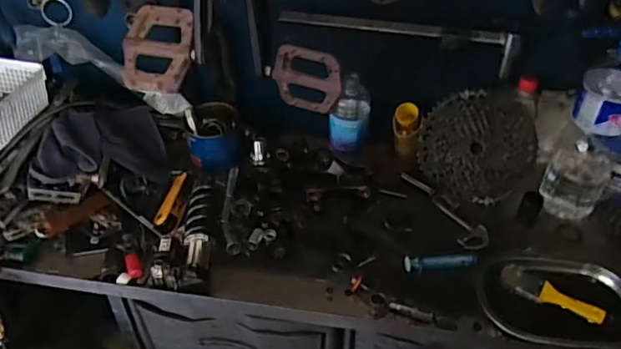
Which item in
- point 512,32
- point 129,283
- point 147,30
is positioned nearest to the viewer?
point 147,30

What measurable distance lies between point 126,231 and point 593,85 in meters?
0.738

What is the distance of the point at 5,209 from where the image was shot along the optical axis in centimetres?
86.7

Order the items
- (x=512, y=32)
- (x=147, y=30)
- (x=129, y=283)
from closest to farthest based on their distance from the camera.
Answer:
(x=147, y=30), (x=129, y=283), (x=512, y=32)

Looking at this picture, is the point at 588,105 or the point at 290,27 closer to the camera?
the point at 588,105

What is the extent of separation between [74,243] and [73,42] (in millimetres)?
369

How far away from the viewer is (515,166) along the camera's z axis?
35.75 inches

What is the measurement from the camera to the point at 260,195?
0.929 meters

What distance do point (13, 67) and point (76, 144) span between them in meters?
0.243

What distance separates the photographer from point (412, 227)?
2.856 ft

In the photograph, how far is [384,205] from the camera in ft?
3.001

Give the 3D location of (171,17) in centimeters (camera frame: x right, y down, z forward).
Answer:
(-17.9, -20.2, 69.0)

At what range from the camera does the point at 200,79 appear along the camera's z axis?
40.25 inches

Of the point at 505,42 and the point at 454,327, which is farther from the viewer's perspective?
the point at 505,42

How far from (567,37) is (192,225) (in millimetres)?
666

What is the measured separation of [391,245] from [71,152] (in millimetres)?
545

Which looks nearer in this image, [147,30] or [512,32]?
[147,30]

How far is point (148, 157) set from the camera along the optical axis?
95.8cm

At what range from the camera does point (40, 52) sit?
38.81 inches

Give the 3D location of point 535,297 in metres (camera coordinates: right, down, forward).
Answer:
(0.324, 0.177, 0.773)

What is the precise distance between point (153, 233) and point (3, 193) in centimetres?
23.8

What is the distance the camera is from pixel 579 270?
789 millimetres

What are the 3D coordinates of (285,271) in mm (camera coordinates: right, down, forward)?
(-39, 148, 816)
